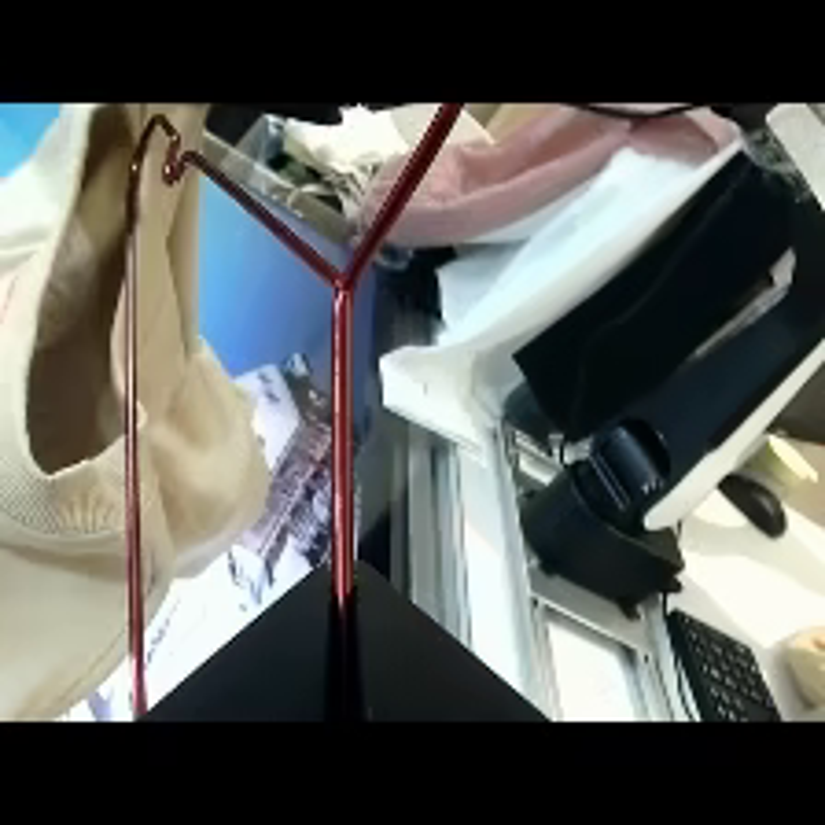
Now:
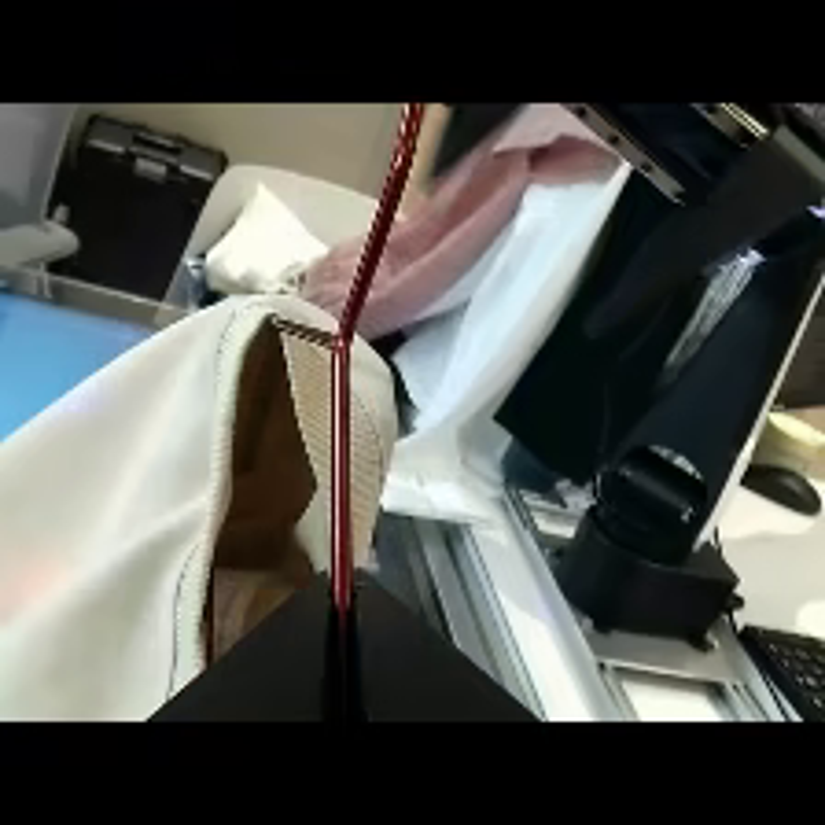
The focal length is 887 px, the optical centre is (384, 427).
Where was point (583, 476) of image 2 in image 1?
[578, 435]
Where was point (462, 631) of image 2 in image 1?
[422, 533]
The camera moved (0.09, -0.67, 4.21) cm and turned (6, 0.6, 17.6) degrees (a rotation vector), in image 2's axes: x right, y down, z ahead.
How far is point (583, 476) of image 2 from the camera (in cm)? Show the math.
In image 1: (578, 435)
Lens distortion: small
With the camera's turn undone = (578, 435) rotated by (-6, -0.6, -17.6) degrees = (576, 469)
Parallax in x = 576 - 583 = -7 px, too small to triangulate
Depth by eye ≈ 89.6 cm
